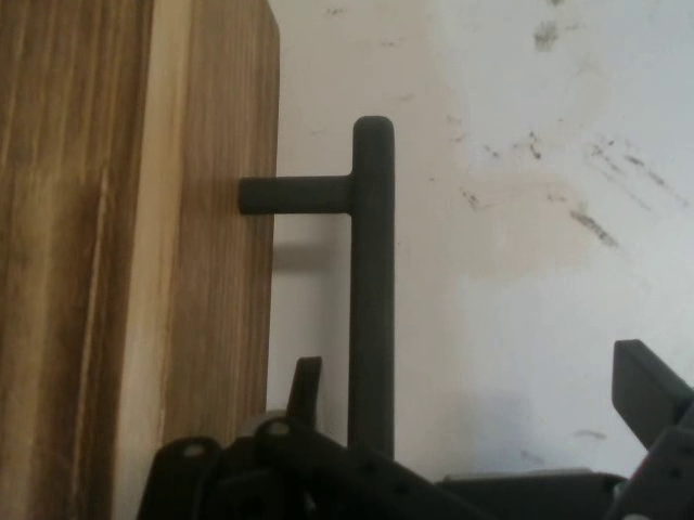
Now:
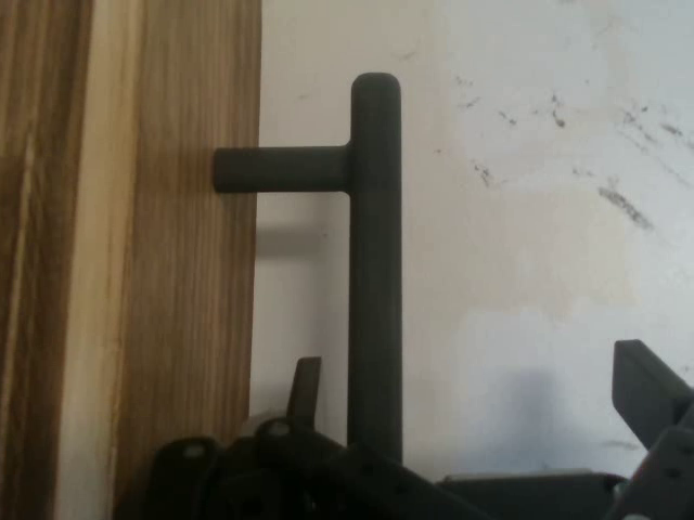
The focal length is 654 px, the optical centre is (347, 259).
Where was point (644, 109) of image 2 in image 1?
[611, 143]
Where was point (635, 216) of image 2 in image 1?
[603, 235]
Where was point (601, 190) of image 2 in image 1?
[572, 213]
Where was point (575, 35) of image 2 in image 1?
[550, 79]
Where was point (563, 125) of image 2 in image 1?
[539, 157]
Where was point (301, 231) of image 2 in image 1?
[313, 248]
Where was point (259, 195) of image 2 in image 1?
[276, 217]
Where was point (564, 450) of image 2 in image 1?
[539, 438]
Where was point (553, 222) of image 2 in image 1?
[531, 241]
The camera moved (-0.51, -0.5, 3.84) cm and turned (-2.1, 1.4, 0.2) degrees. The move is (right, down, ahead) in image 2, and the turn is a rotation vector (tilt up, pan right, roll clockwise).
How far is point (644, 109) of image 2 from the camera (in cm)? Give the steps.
Same point in image 1: (611, 143)
Lens distortion: small
Corrected for the turn = (611, 143) rotated by (2.1, -1.4, -0.2) degrees = (594, 118)
Parallax in x = 594 − 644 = -50 px
Pixels from centre = 594 − 347 = 247 px
Depth = (focal length × move right − pixels from centre × move ahead) ÷ parallax = (654 × (-0.51) − 247 × 3.84) ÷ (-50) = (-333.54 − 948.48) ÷ (-50) = -1282.02 ÷ (-50) = 25.6 cm
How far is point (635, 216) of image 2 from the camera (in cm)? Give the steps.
Same point in image 1: (603, 235)
Lens distortion: small
Corrected for the turn = (603, 235) rotated by (2.1, -1.4, -0.2) degrees = (585, 210)
Parallax in x = 585 − 635 = -50 px
Pixels from centre = 585 − 347 = 238 px
Depth = (focal length × move right − pixels from centre × move ahead) ÷ parallax = (654 × (-0.51) − 238 × 3.84) ÷ (-50) = (-333.54 − 913.92) ÷ (-50) = -1247.46 ÷ (-50) = 24.9 cm
